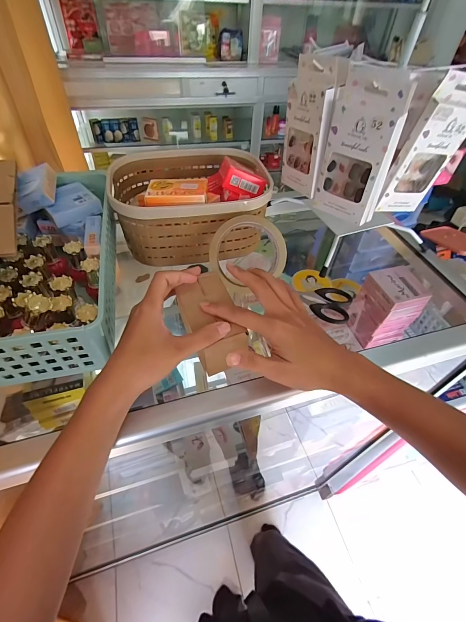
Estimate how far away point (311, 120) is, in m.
0.359
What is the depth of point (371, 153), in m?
0.326
